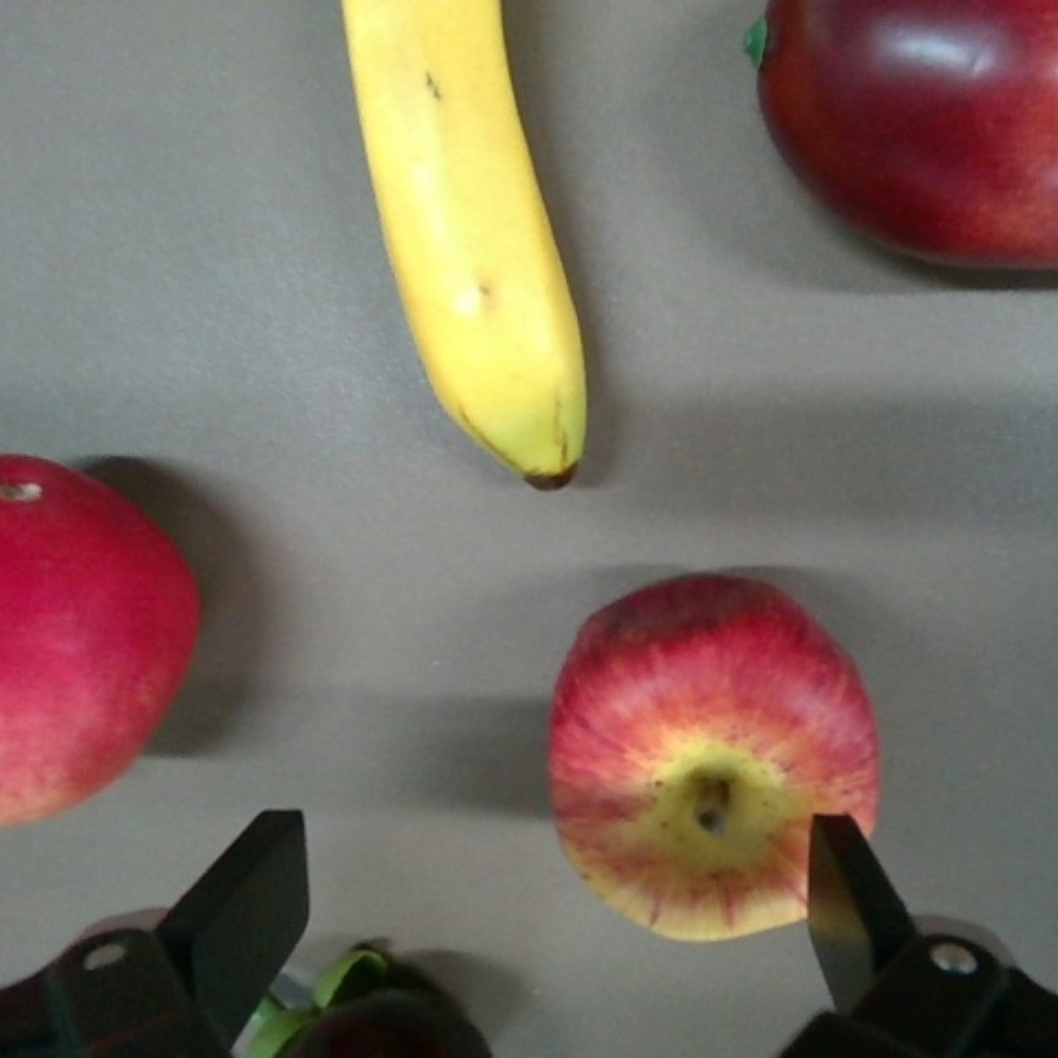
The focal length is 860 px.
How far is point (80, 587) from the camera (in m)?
0.170
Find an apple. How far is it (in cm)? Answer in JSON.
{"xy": [715, 752], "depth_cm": 15.7}
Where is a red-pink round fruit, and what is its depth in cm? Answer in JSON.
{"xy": [31, 640], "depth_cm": 16.2}
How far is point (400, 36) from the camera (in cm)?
16.1
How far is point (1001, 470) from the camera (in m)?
0.203
